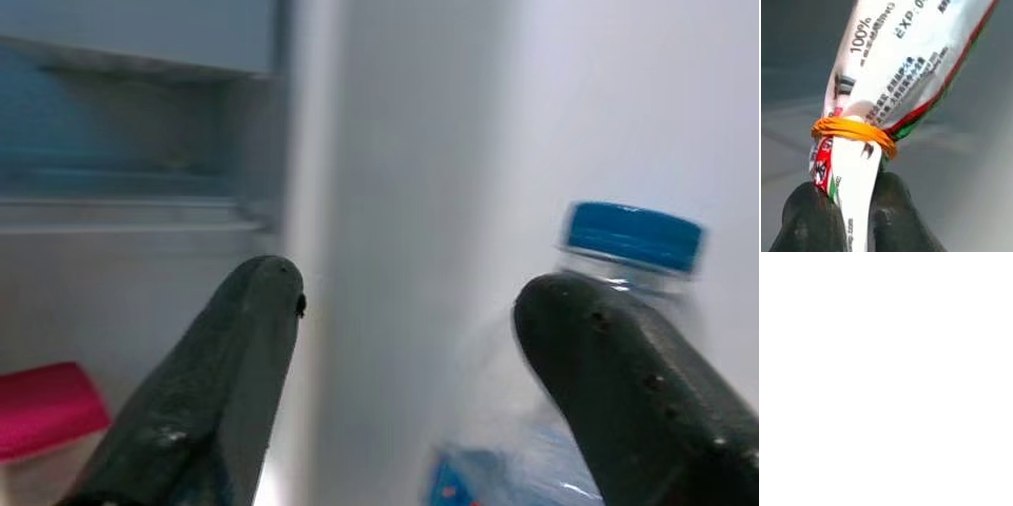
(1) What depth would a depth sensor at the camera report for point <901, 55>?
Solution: 0.086 m
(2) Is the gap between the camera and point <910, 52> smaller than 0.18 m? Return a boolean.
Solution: true
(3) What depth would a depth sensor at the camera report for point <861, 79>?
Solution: 0.086 m
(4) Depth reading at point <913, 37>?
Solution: 0.086 m
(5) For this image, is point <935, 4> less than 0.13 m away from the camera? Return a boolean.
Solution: true
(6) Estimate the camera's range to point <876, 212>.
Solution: 0.076 m
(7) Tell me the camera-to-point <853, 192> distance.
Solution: 0.078 m
